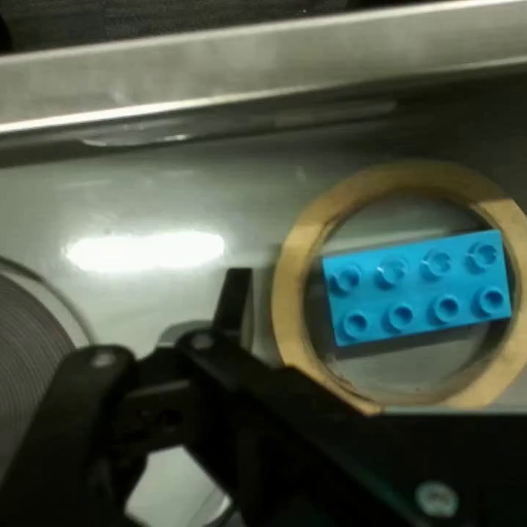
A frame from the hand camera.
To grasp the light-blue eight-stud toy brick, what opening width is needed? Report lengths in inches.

around 1.5 in

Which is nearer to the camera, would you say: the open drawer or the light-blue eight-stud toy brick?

the open drawer

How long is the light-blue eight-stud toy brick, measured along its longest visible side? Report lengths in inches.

around 3.0 in

